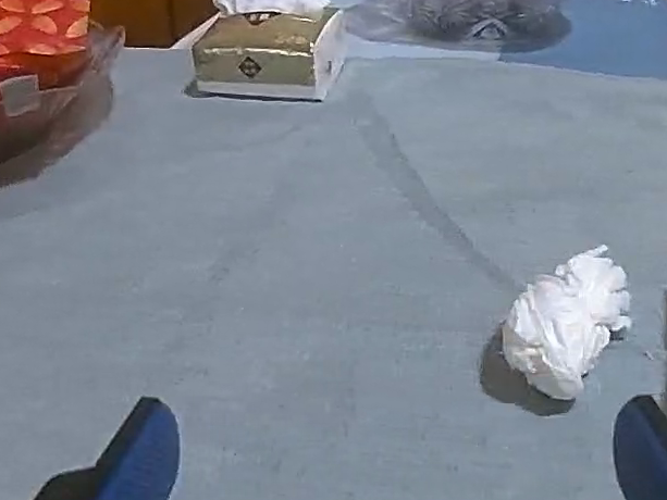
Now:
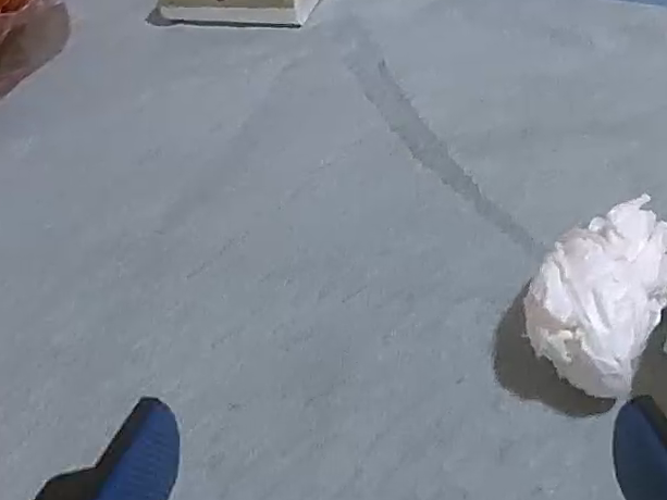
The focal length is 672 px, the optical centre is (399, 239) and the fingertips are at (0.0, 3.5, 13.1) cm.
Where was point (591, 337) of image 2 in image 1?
[549, 352]
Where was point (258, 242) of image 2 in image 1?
[289, 288]
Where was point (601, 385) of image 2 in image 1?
[559, 389]
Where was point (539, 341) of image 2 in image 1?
[511, 358]
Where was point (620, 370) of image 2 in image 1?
[572, 376]
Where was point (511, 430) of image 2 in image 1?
[490, 430]
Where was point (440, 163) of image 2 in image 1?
[440, 222]
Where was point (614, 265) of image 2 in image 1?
[567, 300]
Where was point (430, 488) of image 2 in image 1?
[415, 484]
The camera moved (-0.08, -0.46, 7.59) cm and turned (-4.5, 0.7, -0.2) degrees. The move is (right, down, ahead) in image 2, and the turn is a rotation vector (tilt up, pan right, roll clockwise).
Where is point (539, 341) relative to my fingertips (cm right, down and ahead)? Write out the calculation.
In image 1: (511, 358)
Lens distortion: small
With the camera's turn undone = (511, 358) rotated by (4.5, -0.7, 0.2) degrees = (501, 304)
Disparity in x = 501 − 539 = -38 px
Pixels from centre = 501 − 399 = 102 px
Depth = (focal length × move right − pixels from centre × move ahead) ÷ disparity = (672 × (-0.08) − 102 × 7.59) ÷ (-38) = (-53.76 − 774.18) ÷ (-38) = -827.94 ÷ (-38) = 21.8 cm
Right of the camera = (x − centre x) × depth ÷ focal length = (539 − 399) × 21.8 ÷ 672 = 4.5 cm
Down from the camera = (y − centre y) × depth ÷ focal length = (341 − 239) × 21.8 ÷ 672 = 3.3 cm
From the fingertips = (right, down, depth) − fingertips = (4.5, 3.3, 21.8) − (0.0, 3.5, 13.1) = (4.5, -0.2, 8.7) cm
Between the fingers? no
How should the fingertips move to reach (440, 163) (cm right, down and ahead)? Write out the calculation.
In image 1: (440, 222)
Lens distortion: small
With the camera's turn undone = (440, 222) rotated by (4.5, -0.7, 0.2) degrees = (432, 169)
Disparity in x = 432 − 440 = -8 px, too small to triangulate
Depth ≈ 33.0 cm
Right of the camera = (x − centre x) × depth ÷ focal length = (440 − 399) × 33.0 ÷ 672 = 2.0 cm
Down from the camera = (y − centre y) × depth ÷ focal length = (163 − 239) × 33.0 ÷ 672 = -3.7 cm
From the fingertips = (right, down, depth) − fingertips = (2.0, -3.7, 33.0) − (0.0, 3.5, 13.1) = (2.0, -7.2, 19.9) cm
Between the fingers? no
